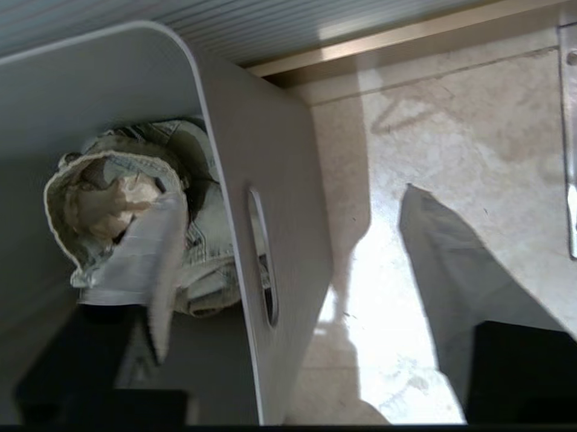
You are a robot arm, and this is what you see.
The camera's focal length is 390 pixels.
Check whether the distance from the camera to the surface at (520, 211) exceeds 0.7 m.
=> No.
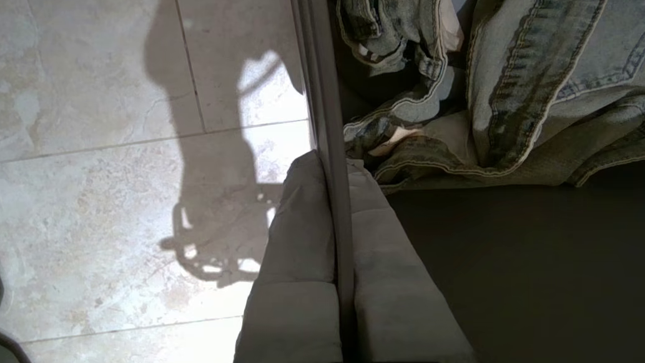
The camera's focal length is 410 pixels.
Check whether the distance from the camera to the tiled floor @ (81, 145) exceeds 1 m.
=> No.
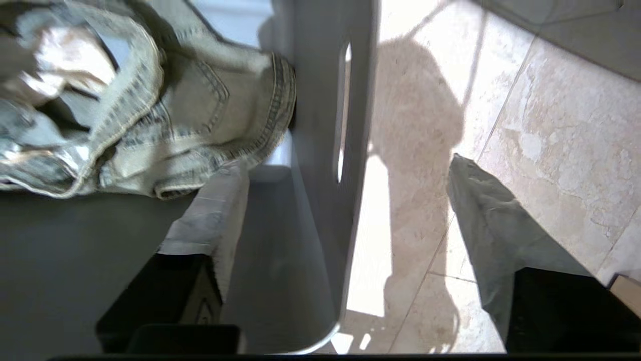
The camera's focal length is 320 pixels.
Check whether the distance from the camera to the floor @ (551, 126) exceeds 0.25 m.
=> Yes.
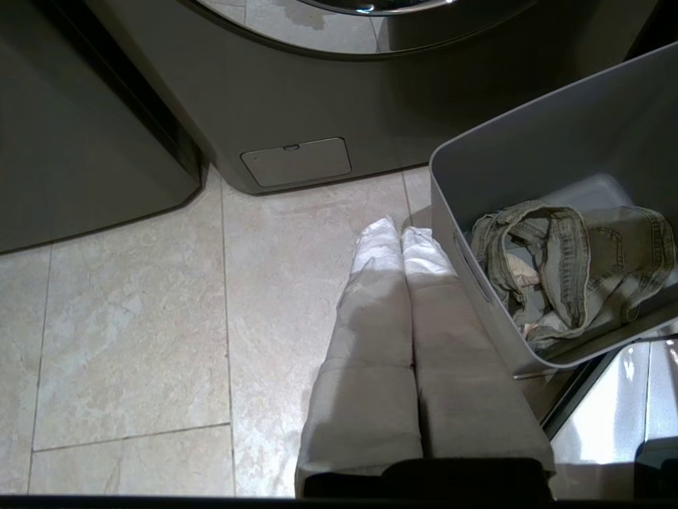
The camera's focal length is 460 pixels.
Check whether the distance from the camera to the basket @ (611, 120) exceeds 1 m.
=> No.
